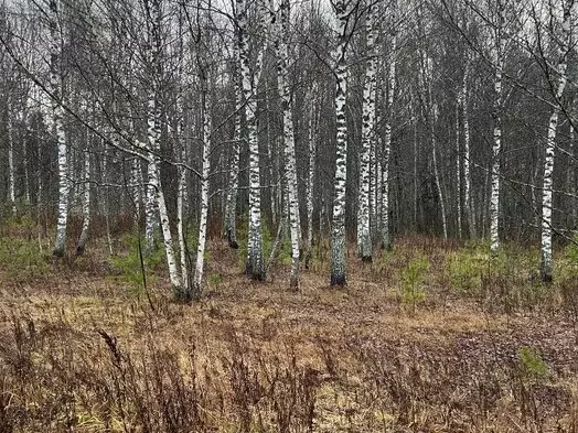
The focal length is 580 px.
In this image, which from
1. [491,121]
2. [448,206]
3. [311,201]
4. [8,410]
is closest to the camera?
[8,410]

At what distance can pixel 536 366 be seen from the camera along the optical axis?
566 cm

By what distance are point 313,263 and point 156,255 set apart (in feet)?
16.1

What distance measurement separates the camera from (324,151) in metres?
26.0

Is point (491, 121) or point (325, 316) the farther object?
point (491, 121)

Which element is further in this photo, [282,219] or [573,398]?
[282,219]

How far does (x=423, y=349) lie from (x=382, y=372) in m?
1.27

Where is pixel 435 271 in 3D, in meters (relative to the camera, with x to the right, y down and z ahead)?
(3.68, 1.38, 14.47)

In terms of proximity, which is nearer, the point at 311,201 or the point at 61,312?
the point at 61,312

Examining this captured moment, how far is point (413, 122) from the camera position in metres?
23.5

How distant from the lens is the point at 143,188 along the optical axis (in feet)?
50.0

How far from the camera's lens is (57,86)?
1314 cm

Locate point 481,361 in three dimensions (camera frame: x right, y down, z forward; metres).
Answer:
(2.20, 1.66, 6.56)

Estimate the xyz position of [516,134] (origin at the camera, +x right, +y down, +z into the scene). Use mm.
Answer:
(11136, -3980, 27980)

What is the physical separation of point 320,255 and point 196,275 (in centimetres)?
722

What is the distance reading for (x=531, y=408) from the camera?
500 centimetres

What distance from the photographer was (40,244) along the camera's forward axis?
12530 millimetres

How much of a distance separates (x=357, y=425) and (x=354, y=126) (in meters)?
18.0

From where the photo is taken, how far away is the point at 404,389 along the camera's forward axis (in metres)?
5.23

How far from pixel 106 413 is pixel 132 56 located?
6.18 metres

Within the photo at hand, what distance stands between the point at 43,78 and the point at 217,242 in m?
6.60

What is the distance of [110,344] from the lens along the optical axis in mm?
4667

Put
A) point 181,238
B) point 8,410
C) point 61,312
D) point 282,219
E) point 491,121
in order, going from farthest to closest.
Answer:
point 491,121
point 282,219
point 181,238
point 61,312
point 8,410
